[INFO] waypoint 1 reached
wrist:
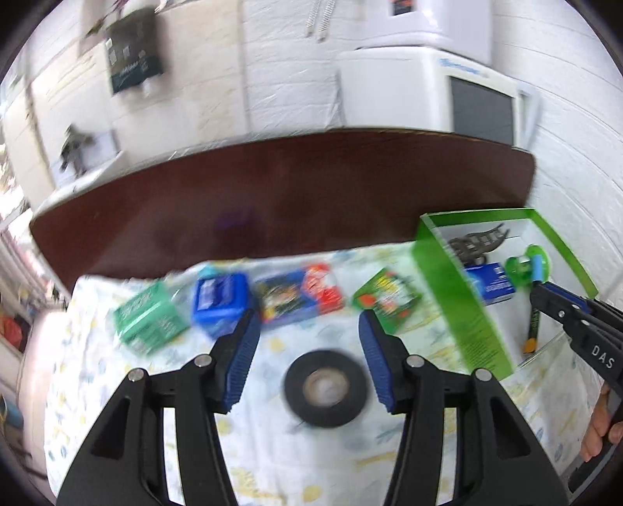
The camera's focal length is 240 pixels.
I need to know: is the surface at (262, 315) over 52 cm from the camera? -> no
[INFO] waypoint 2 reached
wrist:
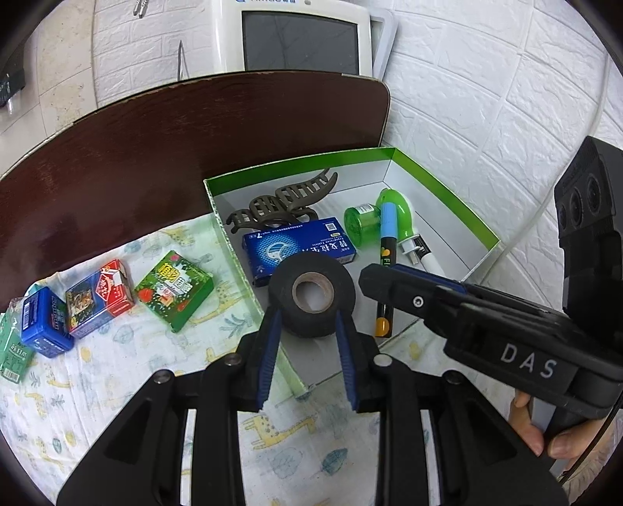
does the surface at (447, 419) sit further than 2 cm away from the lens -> yes
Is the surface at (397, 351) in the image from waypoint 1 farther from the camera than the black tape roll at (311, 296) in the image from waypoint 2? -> no
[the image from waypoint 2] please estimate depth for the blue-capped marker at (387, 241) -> 21.5 cm
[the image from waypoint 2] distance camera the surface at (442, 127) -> 23.5 cm
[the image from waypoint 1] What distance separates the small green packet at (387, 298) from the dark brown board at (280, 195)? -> 15.1 cm
